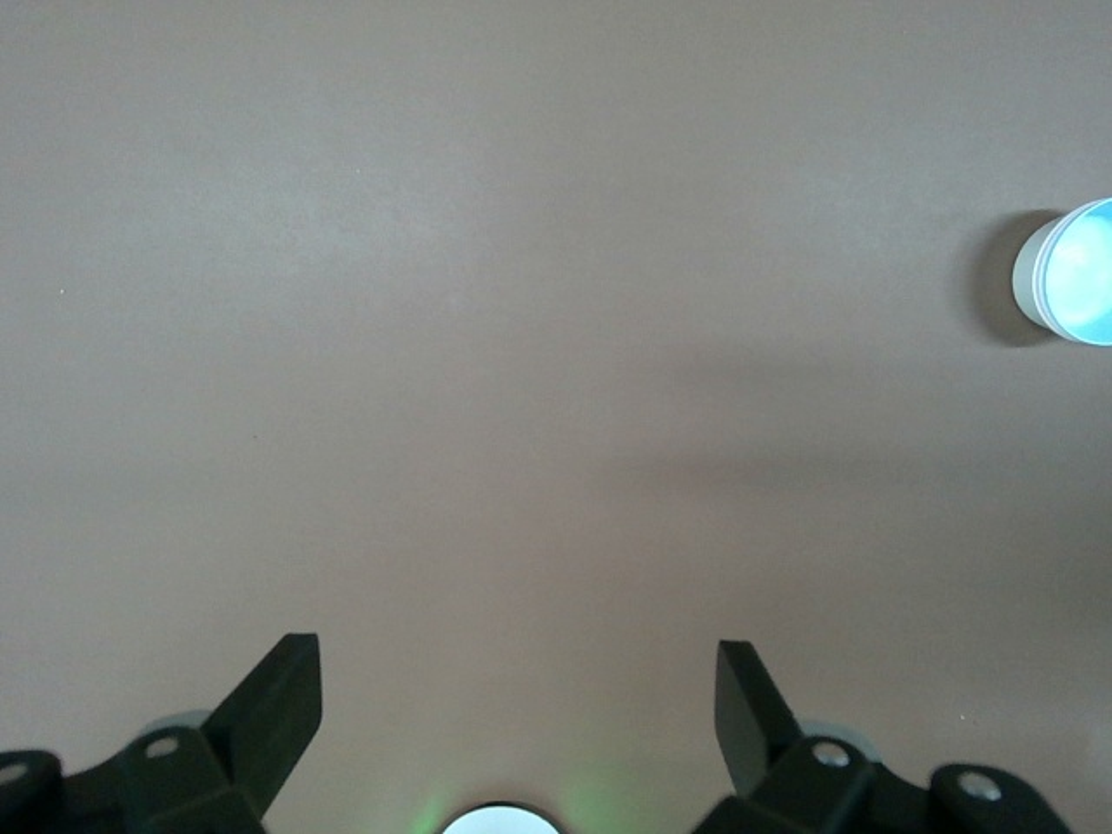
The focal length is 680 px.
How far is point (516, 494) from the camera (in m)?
0.62
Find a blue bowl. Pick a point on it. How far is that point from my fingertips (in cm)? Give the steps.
Where the fingertips would meet: at (519, 679), depth ≈ 16.4 cm
Blue bowl: at (1069, 273), depth ≈ 56.2 cm
Ahead = object depth - fingertip depth = 56.2 - 16.4 = 39.8 cm
Right of the fingertips ≈ 43.8 cm
Down from the fingertips ≈ -18.9 cm
Straight-line distance = √(ahead² + right² + down²) = √(39.8² + 43.8² + (-18.9)²) = 62.1 cm
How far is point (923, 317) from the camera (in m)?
0.60
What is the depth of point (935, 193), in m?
0.58
